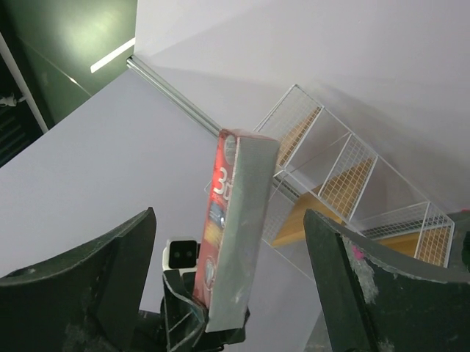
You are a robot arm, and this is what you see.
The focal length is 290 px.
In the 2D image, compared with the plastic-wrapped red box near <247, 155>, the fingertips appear lower.
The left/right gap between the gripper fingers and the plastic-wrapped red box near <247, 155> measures 1.4 cm to the right.
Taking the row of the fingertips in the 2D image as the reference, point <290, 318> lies below it.
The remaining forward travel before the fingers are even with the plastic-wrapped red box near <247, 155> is 9.1 cm.
